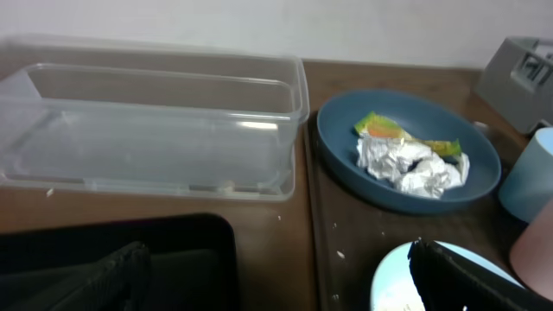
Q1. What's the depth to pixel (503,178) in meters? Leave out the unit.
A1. 0.349

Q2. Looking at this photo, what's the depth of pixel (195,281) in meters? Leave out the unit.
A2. 0.222

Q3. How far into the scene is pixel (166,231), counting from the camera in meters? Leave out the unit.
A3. 0.231

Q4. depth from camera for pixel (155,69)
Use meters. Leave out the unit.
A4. 0.332

